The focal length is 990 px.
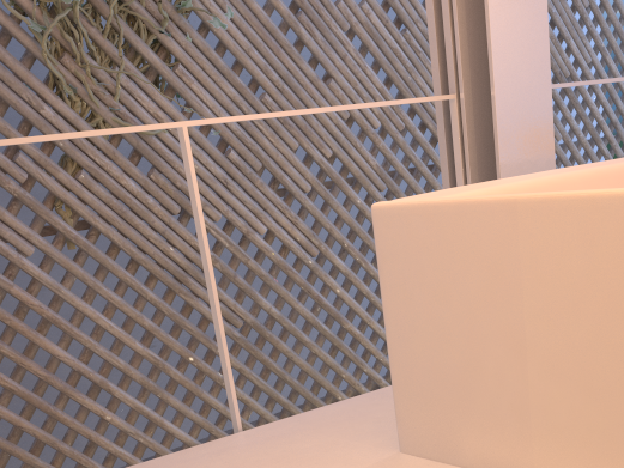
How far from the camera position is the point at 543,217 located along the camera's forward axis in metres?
1.14

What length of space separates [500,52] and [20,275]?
3.03 metres

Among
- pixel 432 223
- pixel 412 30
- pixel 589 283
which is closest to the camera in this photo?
pixel 589 283

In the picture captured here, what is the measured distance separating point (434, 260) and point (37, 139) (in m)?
0.59

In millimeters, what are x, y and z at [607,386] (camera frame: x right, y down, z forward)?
(330, 162, 1088)

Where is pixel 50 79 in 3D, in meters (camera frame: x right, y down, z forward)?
(-0.72, -0.39, 3.09)

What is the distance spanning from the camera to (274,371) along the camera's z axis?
3533mm

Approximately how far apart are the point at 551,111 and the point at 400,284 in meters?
0.74

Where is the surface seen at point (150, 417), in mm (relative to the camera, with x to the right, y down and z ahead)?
(-522, 576, 3186)

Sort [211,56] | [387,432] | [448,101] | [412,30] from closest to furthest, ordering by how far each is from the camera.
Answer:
[387,432]
[448,101]
[211,56]
[412,30]

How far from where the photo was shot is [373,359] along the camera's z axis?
18.1 ft

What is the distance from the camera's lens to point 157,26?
10.8 feet

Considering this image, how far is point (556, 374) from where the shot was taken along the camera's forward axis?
3.77ft

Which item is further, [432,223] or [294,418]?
[294,418]

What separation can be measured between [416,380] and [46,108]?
196 centimetres

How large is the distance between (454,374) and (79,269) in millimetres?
1972

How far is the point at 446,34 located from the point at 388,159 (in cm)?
200

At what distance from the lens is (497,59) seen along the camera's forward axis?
1883 millimetres

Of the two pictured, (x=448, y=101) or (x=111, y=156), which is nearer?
(x=448, y=101)

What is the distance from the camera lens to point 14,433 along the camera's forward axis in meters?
2.95

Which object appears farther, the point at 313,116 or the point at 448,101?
the point at 313,116

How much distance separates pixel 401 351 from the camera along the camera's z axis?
1381mm

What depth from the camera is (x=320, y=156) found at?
12.2 ft
